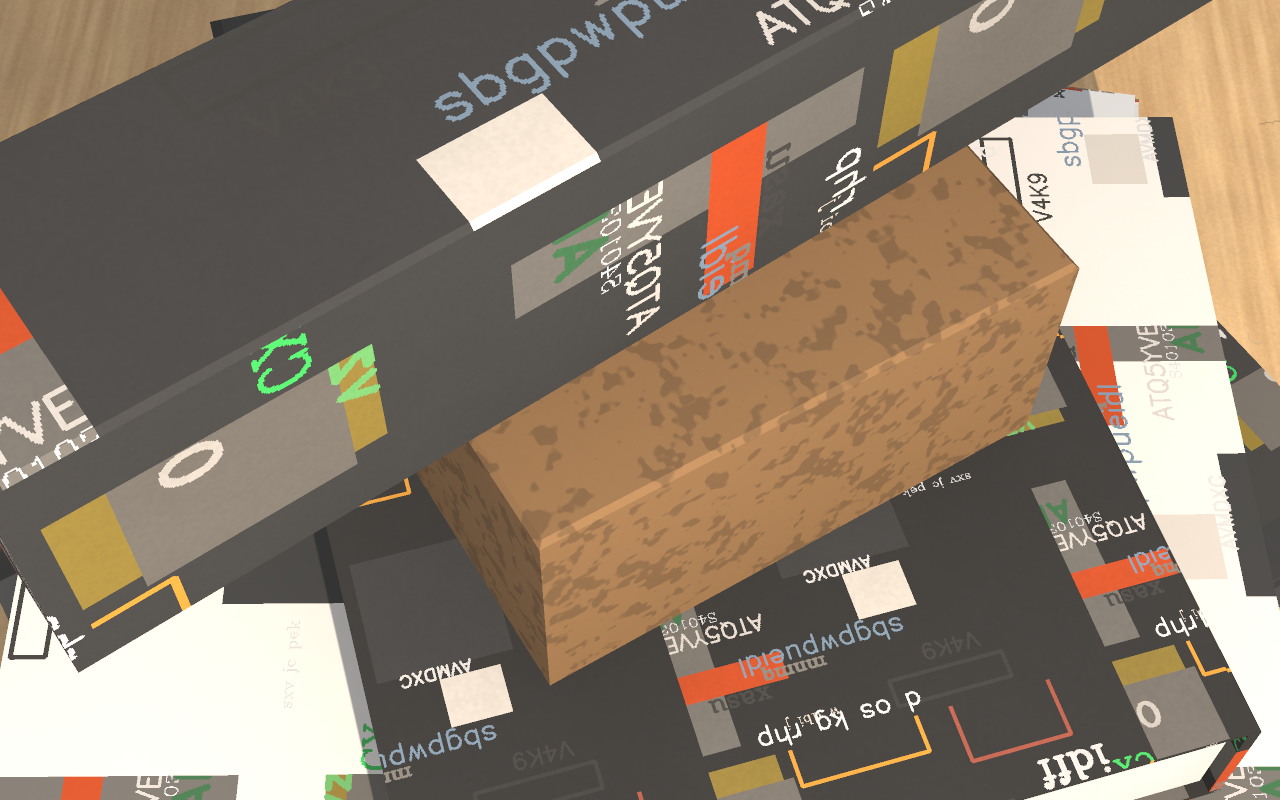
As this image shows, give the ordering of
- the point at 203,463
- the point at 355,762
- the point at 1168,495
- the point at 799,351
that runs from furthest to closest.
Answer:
1. the point at 1168,495
2. the point at 355,762
3. the point at 799,351
4. the point at 203,463

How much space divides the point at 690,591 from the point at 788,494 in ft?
0.067

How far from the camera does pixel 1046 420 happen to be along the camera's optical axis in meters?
0.289

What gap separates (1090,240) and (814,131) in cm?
11.8

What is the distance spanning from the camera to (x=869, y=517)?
0.279 metres

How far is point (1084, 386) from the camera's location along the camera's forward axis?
29.2cm

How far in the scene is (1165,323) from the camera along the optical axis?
0.327 metres

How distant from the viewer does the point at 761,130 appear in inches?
8.91

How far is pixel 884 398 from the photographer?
252mm

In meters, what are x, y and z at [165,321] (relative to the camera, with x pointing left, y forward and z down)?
(0.049, 0.197, -0.008)

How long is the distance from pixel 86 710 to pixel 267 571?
3.4 cm

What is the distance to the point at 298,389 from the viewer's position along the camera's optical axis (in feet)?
0.674

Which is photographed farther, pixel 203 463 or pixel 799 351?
pixel 799 351

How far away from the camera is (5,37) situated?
434mm

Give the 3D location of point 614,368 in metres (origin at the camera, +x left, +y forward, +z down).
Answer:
(0.003, 0.244, -0.004)

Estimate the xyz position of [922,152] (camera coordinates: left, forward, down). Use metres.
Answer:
(-0.038, 0.256, -0.034)

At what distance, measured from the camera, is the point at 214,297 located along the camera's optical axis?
198 millimetres

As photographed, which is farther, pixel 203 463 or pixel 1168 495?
pixel 1168 495

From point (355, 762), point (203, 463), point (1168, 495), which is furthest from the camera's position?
point (1168, 495)

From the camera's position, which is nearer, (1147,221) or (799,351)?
(799,351)

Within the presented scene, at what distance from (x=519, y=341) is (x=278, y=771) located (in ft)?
0.301

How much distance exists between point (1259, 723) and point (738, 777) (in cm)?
8.6

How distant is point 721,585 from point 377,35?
9.5 centimetres
